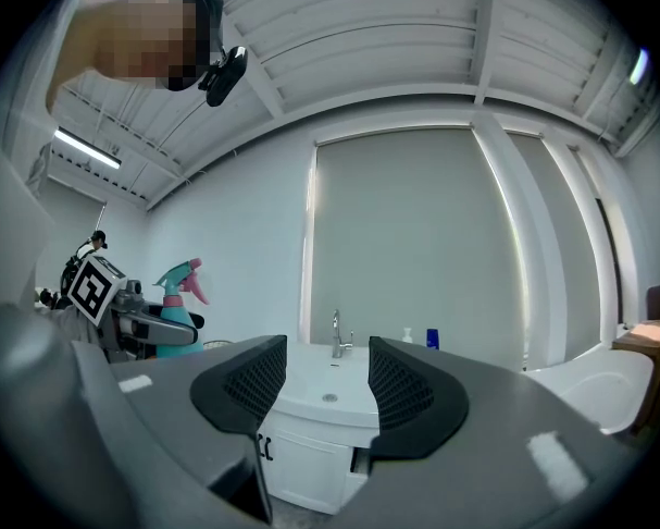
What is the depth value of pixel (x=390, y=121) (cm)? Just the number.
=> 118.9
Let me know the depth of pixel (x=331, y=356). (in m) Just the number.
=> 0.806
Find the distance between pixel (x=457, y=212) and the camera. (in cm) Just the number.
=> 96.4
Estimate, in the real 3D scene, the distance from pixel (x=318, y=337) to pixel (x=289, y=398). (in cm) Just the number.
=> 66.0
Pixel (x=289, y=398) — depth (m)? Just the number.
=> 0.413
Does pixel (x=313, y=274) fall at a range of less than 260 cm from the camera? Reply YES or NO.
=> YES
